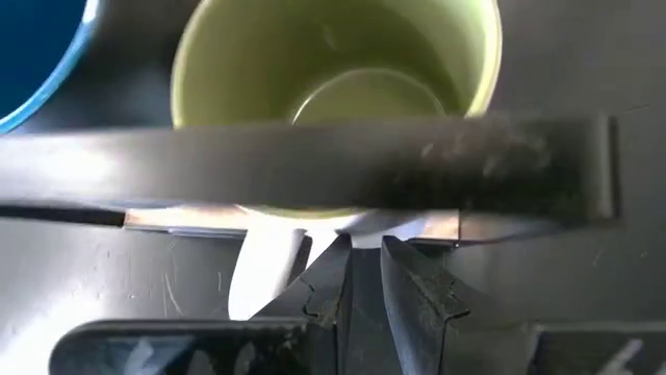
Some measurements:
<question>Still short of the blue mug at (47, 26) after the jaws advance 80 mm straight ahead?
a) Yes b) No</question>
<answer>b)</answer>
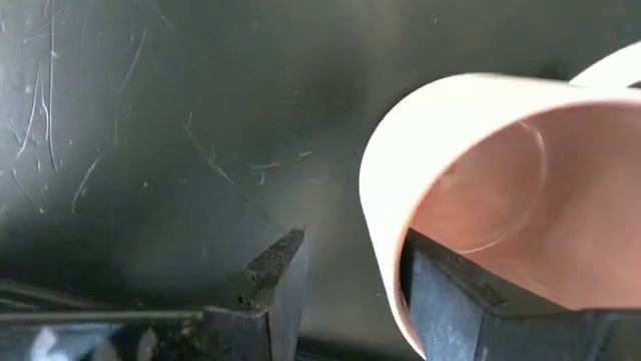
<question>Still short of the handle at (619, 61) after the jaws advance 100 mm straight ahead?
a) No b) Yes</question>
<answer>a)</answer>
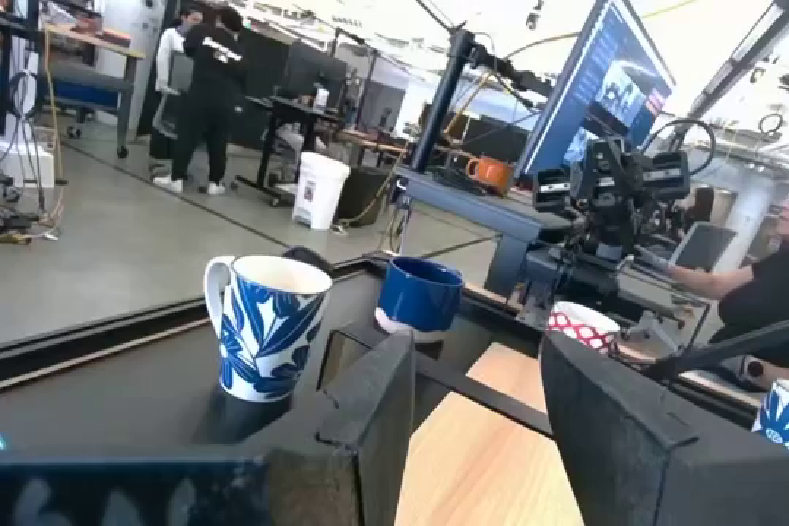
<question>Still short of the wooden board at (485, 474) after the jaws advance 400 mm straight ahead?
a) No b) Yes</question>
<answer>a)</answer>
